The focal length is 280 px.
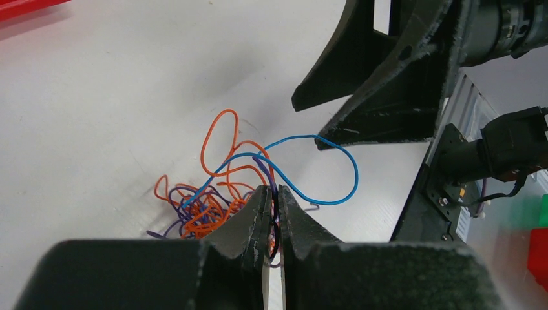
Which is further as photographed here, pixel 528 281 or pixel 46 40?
pixel 528 281

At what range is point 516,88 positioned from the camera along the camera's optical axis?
611mm

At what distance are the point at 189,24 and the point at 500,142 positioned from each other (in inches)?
17.36

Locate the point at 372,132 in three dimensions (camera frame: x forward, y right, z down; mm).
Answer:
(197, 66, -18)

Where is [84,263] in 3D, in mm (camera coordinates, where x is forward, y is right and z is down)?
(32, -23, 12)

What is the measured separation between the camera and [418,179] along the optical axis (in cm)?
43.3

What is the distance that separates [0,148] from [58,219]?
0.216 feet

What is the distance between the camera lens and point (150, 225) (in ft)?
0.77

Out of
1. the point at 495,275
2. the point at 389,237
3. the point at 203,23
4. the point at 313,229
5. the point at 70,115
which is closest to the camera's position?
the point at 313,229

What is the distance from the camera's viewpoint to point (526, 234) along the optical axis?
1.758ft

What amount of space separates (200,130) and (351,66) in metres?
0.16

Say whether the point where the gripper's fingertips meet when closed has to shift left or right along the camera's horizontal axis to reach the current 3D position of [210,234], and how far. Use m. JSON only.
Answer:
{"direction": "left", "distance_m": 0.019}

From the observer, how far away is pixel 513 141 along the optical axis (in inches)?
14.87

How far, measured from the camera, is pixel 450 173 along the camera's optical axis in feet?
1.51

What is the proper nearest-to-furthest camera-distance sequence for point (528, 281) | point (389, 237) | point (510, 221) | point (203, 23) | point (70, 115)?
point (70, 115) < point (203, 23) < point (389, 237) < point (528, 281) < point (510, 221)

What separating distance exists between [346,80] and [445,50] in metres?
0.10

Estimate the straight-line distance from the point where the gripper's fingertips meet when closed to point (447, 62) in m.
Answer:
0.12

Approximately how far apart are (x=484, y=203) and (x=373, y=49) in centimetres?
42.2

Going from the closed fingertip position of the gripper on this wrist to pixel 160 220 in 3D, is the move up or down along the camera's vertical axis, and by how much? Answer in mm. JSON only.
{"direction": "down", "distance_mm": 35}

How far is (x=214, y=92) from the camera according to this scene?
0.30 meters

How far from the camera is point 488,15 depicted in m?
0.18

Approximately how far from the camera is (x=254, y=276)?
60 millimetres

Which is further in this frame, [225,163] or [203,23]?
[203,23]

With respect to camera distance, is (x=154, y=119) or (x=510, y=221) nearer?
(x=154, y=119)

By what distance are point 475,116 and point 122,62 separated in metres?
0.66

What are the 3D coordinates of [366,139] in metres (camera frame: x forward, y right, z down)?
(0.198, 0.062, -0.013)

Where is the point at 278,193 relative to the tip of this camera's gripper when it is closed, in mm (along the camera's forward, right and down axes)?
(-19, 2, -2)
